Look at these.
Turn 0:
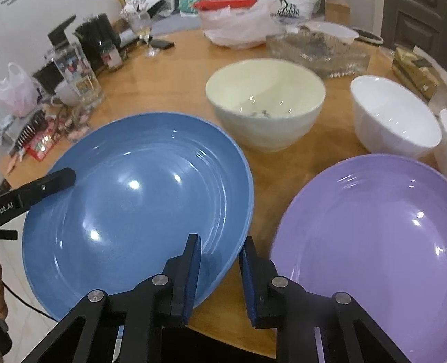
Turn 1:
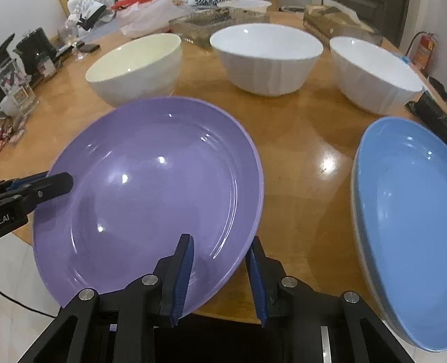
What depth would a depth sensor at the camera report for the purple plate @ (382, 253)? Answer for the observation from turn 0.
134 mm
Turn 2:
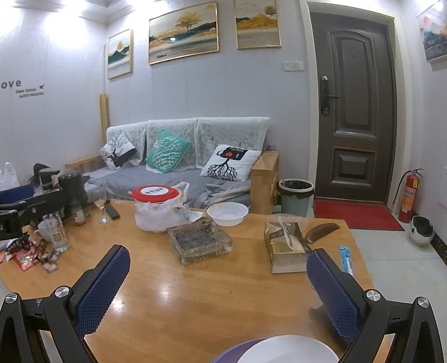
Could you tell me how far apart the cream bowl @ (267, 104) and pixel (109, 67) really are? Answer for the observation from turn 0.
485 mm
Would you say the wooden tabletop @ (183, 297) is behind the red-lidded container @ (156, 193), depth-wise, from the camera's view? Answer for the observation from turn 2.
Nope
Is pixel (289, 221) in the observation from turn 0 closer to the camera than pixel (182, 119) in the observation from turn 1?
Yep
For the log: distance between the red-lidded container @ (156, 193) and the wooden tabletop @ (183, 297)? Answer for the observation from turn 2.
389 mm
